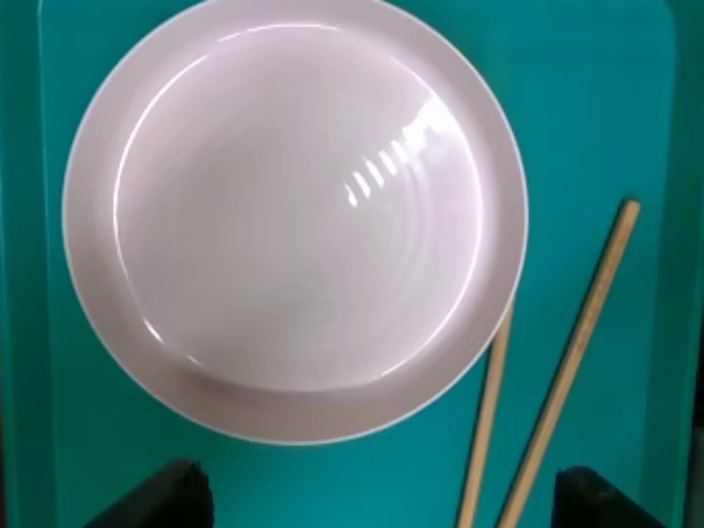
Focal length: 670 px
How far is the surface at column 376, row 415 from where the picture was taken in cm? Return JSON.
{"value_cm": 28.8}
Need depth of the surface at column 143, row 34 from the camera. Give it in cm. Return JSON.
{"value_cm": 27.7}
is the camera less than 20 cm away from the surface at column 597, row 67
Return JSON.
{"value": false}
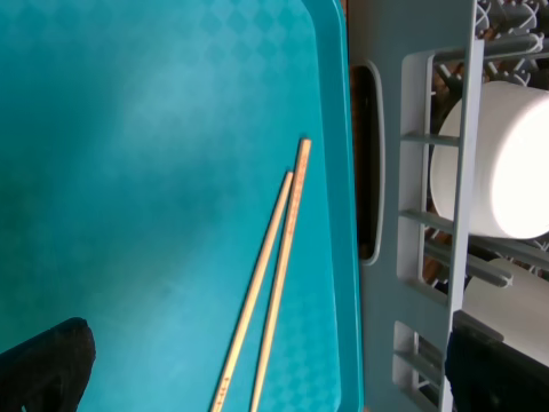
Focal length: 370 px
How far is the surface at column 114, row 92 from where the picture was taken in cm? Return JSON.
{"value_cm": 22.1}
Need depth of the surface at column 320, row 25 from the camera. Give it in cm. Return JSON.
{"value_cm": 25.3}
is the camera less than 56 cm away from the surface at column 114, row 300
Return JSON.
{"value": true}
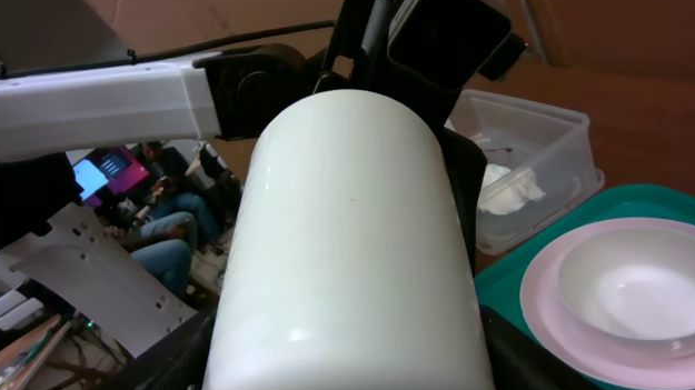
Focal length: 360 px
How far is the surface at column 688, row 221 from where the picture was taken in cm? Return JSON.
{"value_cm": 36.8}
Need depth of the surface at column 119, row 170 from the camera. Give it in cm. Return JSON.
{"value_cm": 299.8}
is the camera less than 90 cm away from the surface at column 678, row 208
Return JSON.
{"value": true}
